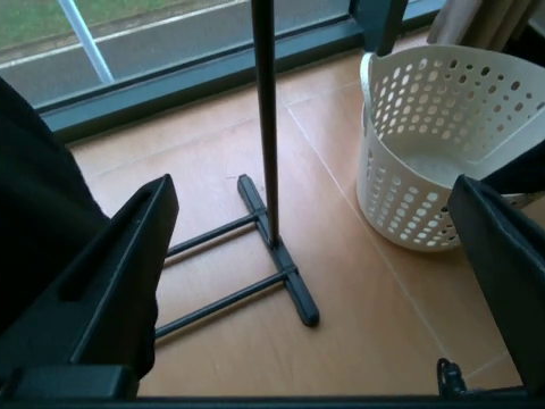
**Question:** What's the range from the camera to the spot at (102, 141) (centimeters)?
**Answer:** The spot at (102, 141) sits about 109.3 cm away.

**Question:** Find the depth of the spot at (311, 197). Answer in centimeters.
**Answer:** Approximately 101.7 cm.

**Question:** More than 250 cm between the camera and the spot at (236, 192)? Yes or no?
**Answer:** no

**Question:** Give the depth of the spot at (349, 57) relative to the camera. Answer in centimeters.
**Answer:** Around 127.7 cm.

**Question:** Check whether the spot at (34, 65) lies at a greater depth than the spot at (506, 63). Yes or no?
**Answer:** yes

